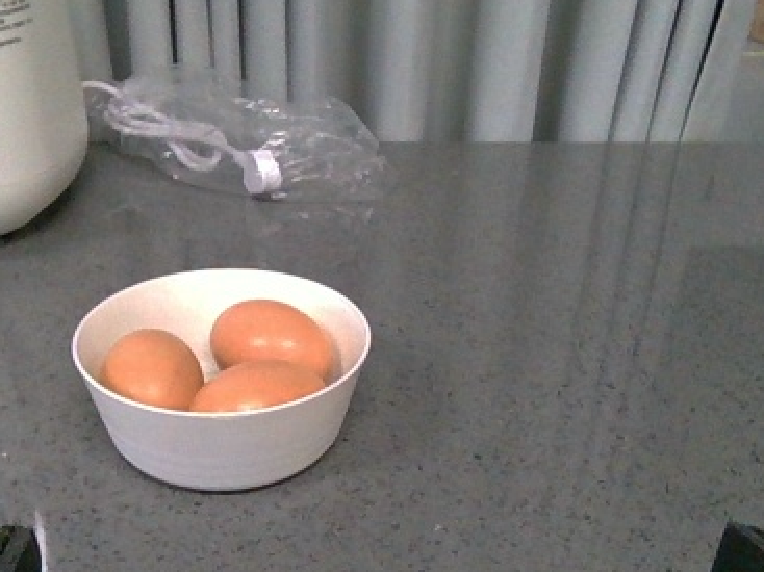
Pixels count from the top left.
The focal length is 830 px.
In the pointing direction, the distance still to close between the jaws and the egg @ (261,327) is 23.7 cm.
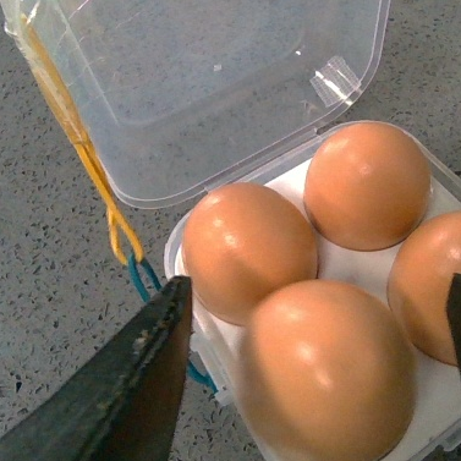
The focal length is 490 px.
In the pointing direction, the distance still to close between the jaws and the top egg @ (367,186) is 5.0 cm.
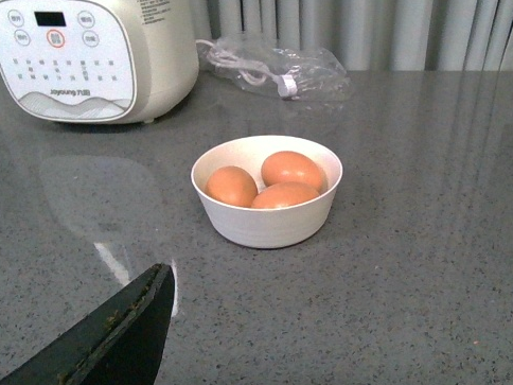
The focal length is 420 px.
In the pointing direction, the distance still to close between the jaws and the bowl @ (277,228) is 16.6 cm.
